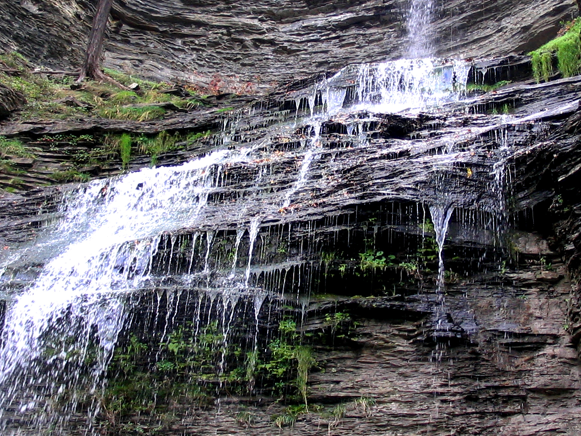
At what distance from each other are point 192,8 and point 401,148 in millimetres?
14800

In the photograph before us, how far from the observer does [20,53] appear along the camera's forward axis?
62.5ft

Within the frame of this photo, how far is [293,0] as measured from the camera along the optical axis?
74.6 feet

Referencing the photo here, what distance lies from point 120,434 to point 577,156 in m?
6.88

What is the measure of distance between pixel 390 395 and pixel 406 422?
0.39 meters

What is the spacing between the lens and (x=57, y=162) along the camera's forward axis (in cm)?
1488

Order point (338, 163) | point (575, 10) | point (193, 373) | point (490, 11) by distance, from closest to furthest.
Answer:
point (193, 373), point (338, 163), point (575, 10), point (490, 11)

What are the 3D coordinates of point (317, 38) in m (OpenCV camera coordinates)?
(0.85, -5.72, 21.23)

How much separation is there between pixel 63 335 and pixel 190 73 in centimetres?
1368

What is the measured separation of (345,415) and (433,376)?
1134 millimetres

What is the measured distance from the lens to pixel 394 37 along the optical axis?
2022 cm

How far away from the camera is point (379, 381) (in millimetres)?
7943

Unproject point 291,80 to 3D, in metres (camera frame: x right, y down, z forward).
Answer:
(0.05, -3.98, 19.38)

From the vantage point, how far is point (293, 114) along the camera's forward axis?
14.5 metres

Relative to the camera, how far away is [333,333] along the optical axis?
27.6 feet

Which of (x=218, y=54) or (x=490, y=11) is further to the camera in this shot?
(x=218, y=54)

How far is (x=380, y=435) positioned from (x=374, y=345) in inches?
45.9

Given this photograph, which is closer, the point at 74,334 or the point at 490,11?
the point at 74,334

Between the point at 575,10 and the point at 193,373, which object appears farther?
the point at 575,10

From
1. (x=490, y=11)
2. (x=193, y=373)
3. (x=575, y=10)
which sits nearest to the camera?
(x=193, y=373)

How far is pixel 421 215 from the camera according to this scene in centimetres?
893

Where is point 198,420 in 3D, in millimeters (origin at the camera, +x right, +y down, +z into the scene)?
(-1106, 2448, 8147)

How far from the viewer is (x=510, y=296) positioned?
27.5 feet
